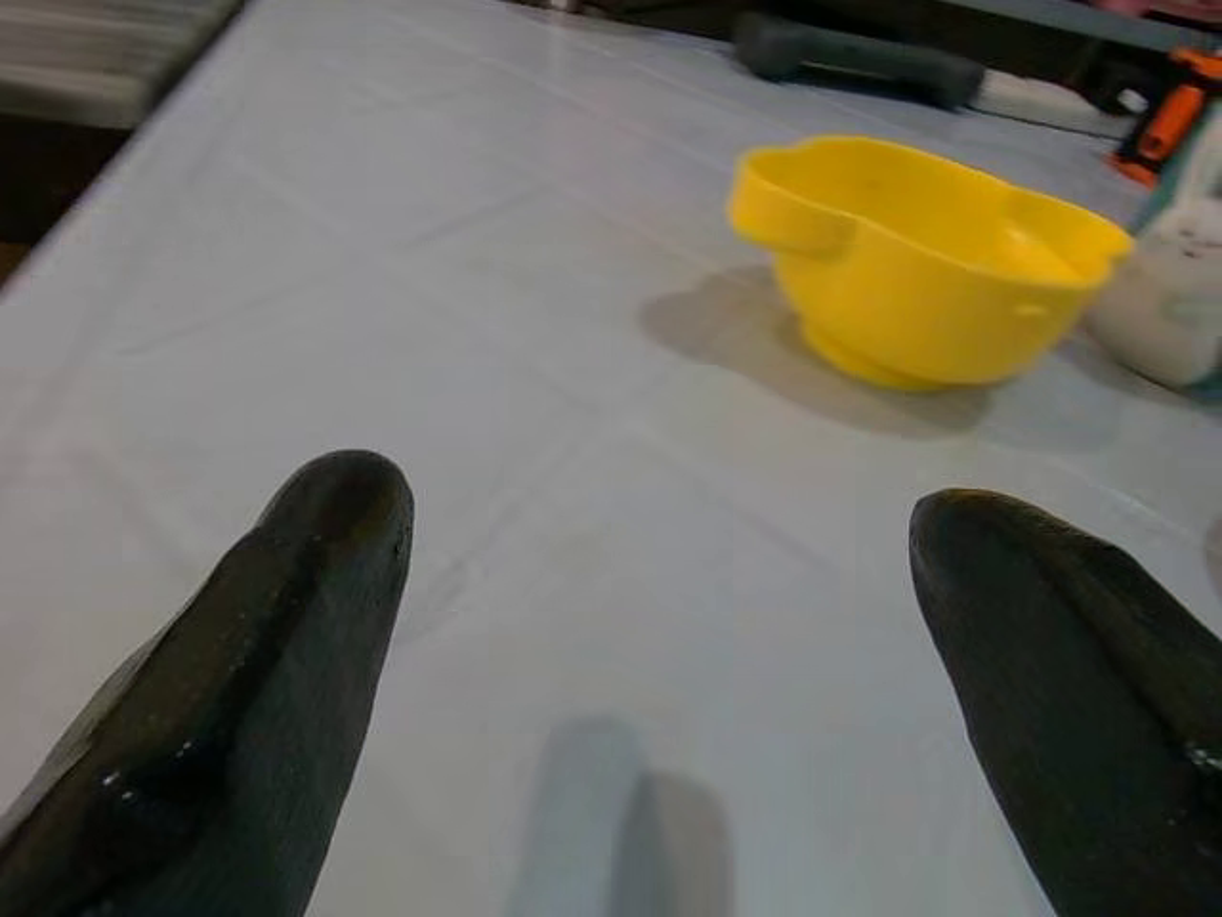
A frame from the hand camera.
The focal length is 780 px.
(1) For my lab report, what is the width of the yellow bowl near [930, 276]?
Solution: Looks like 4.3 inches.
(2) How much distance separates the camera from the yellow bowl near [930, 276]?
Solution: Its depth is about 8.7 inches.
